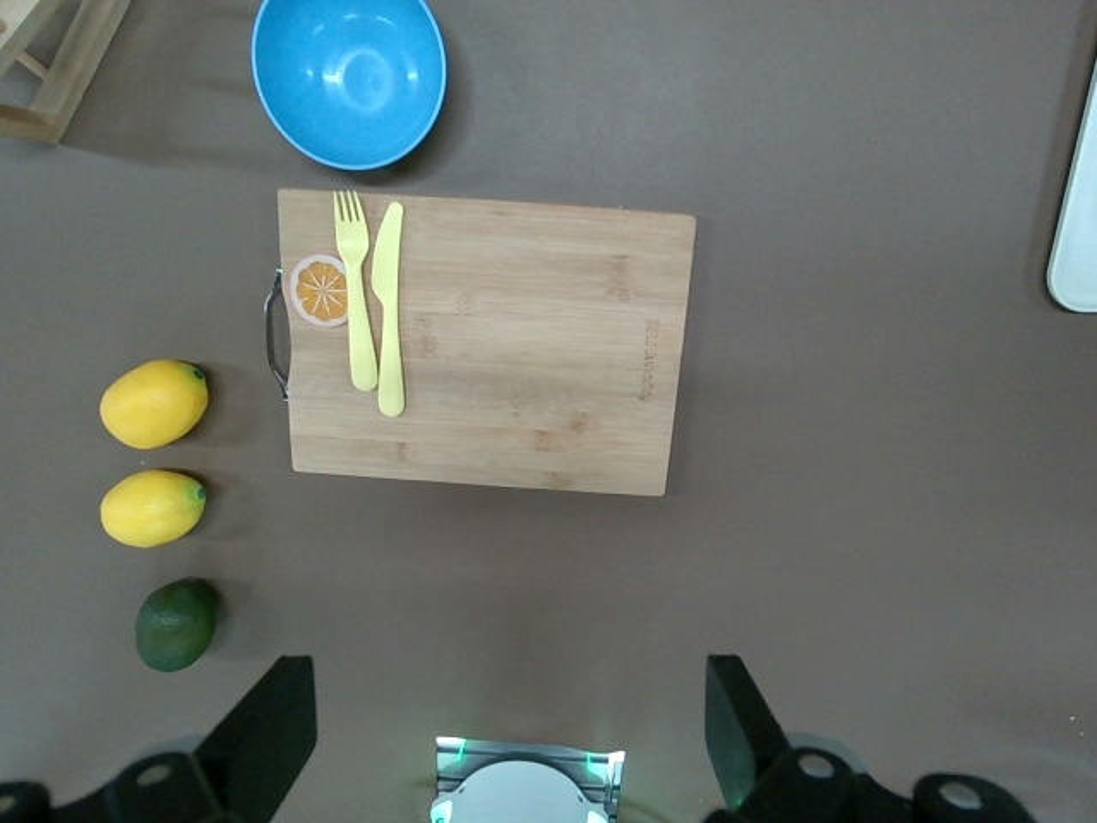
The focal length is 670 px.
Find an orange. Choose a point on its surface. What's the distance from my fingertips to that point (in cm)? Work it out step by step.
Where the fingertips would meet: at (512, 670), depth ~ 16.4 cm
Orange: at (317, 282), depth ~ 52.8 cm
Forward = object depth - fingertip depth = 52.8 - 16.4 = 36.4 cm
Right of the fingertips ~ -17.8 cm
Down from the fingertips ~ -17.1 cm
Total distance = sqrt(forward**2 + right**2 + down**2) = sqrt(36.4**2 + (-17.8)**2 + (-17.1)**2) = 44.0 cm
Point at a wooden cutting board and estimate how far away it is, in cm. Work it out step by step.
Location: (542, 312)
Edge pixels: (290, 327), (679, 356)
Size in the image = sqrt((679 - 290)**2 + (356 - 327)**2) = 390 px
True size ~ 32.0 cm
Depth = focal length * true size / size in the image = 670 * 32.0 / 390 = 55.0 cm
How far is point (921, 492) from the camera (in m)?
0.590
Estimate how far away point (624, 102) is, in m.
0.504
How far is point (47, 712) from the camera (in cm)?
66.7
